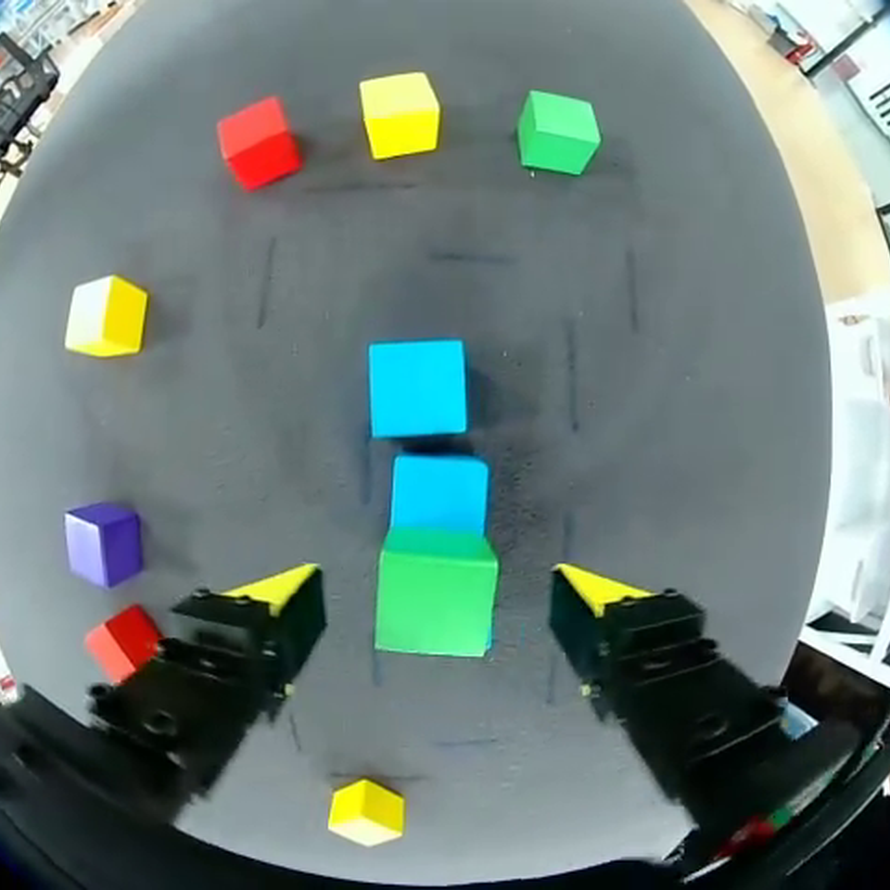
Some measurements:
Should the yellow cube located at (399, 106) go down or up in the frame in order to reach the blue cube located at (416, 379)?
Down.
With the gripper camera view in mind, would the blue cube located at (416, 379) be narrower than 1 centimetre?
No.
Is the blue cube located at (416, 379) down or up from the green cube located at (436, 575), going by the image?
Up.
